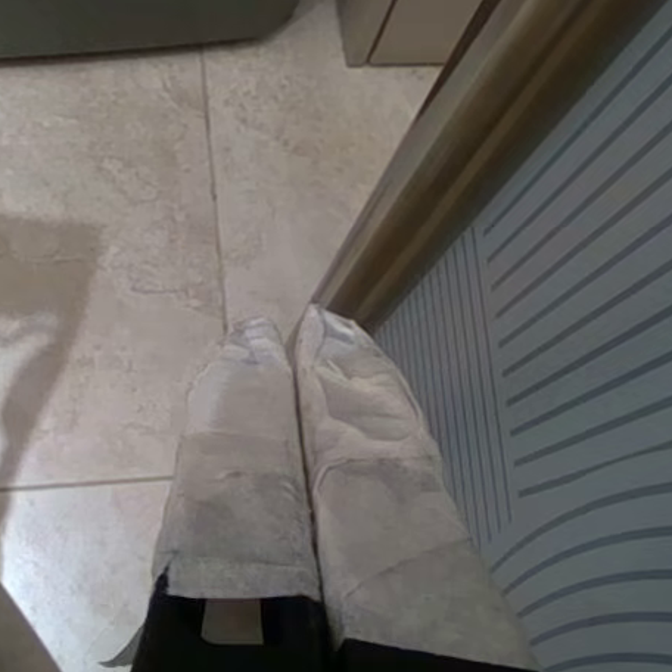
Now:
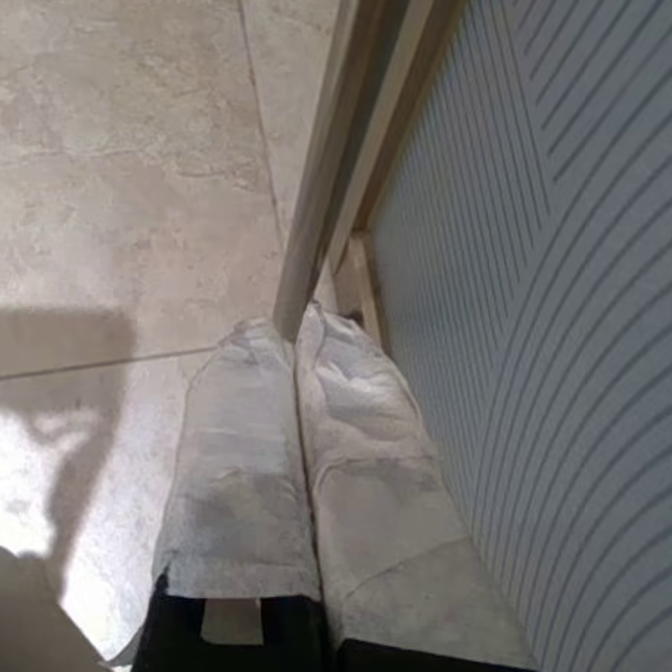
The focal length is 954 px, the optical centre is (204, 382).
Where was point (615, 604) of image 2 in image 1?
out of view
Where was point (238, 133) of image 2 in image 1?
[194, 249]
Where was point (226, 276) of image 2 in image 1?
[170, 402]
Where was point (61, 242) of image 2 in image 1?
[0, 352]
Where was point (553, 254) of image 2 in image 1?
[510, 565]
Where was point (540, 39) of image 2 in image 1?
[516, 344]
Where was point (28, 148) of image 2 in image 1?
out of view
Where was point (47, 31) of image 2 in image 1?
[3, 123]
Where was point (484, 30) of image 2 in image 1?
[457, 292]
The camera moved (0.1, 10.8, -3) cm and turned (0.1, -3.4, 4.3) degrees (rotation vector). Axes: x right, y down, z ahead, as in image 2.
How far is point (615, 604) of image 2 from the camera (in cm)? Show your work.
In image 1: out of view, so can't triangulate
Depth ≈ 35.4 cm
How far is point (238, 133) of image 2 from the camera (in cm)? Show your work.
In image 1: (194, 249)
Lens distortion: small
Without the rotation = (194, 249) rotated by (-0.1, 3.4, -4.3) degrees = (241, 250)
Shift in y = 250 − 133 = 117 px
Pixels from centre = 250 − 382 = -132 px
Depth = (focal length × move down − pixels from centre × move ahead) / shift = (954 × 10.8 − (-132) × (-3)) / 117 = (10303.2 − 396) / 117 = 9907.2 / 117 = 84.7 cm
